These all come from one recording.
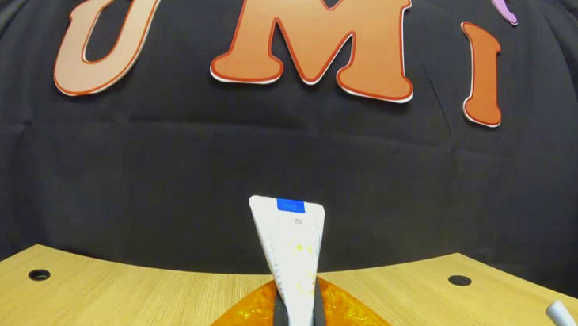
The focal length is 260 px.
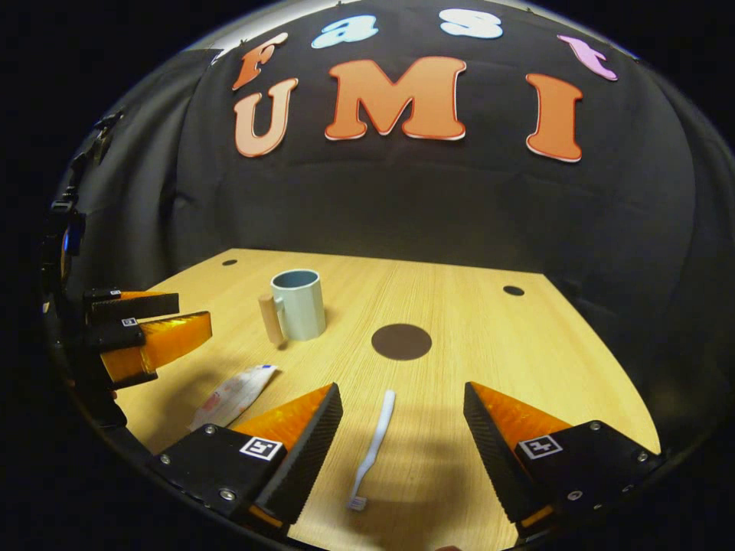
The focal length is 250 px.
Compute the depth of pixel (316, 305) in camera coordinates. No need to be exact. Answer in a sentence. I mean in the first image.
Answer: In camera coordinates, pixel (316, 305) has a depth of 10 cm.
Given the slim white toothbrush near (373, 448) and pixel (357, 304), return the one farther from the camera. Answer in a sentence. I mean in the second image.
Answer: Of the slim white toothbrush near (373, 448) and pixel (357, 304), the one farther from the camera is pixel (357, 304).
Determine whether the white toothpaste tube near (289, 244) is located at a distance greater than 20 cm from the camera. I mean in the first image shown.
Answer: No
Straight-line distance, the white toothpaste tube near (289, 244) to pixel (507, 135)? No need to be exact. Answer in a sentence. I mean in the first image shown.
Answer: Going straight from the white toothpaste tube near (289, 244) to pixel (507, 135) covers 75 cm.
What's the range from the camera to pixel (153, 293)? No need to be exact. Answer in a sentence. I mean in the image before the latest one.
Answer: Along the camera's viewing axis, pixel (153, 293) is 38 cm out.
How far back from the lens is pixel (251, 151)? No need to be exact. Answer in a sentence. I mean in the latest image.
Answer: Pixel (251, 151) has a depth from the camera of 69 cm.
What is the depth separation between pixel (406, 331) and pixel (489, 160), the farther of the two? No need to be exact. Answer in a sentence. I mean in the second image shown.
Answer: Compared with pixel (406, 331), pixel (489, 160) is farther from the lens by 10 cm.
